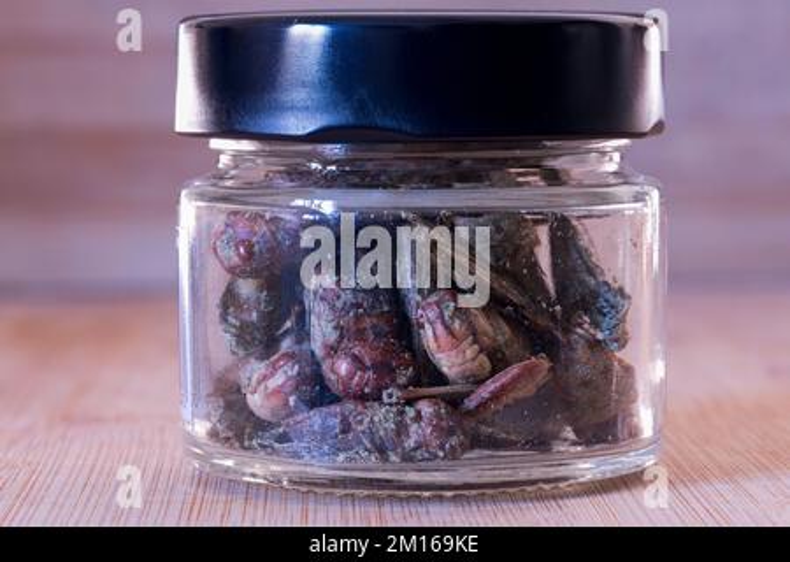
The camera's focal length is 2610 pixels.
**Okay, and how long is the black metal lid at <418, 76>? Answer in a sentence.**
Along its longest axis, the black metal lid at <418, 76> measures 6.6cm.

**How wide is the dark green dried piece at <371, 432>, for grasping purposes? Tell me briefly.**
The dark green dried piece at <371, 432> measures 0.8cm across.

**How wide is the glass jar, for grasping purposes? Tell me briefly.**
The width of the glass jar is 7.1cm.

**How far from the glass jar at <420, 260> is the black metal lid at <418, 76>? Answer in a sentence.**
The glass jar at <420, 260> lies at a distance from the black metal lid at <418, 76> of about 2.5cm.

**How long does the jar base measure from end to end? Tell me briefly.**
Along its longest axis, the jar base measures 6.3cm.

